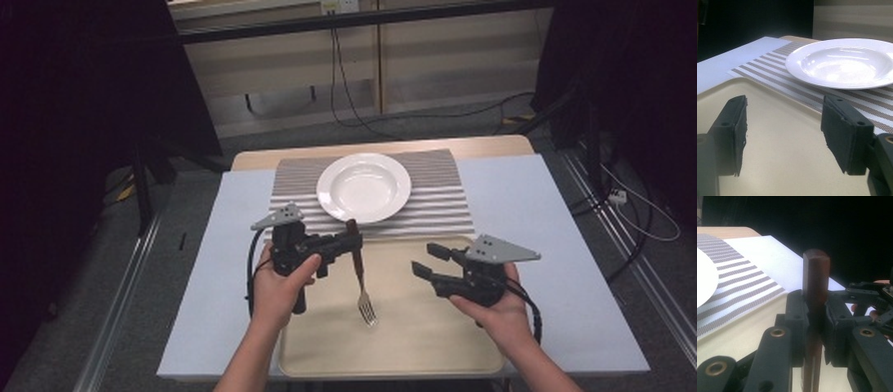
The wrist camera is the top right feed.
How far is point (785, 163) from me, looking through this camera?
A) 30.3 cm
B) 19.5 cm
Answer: B
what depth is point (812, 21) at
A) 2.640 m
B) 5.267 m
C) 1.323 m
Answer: C
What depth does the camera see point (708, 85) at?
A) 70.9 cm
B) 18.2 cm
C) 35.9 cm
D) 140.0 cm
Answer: C
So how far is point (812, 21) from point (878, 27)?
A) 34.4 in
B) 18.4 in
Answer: B
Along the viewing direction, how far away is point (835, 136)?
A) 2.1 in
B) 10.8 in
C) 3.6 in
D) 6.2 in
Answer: C
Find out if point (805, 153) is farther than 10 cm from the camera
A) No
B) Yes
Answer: B
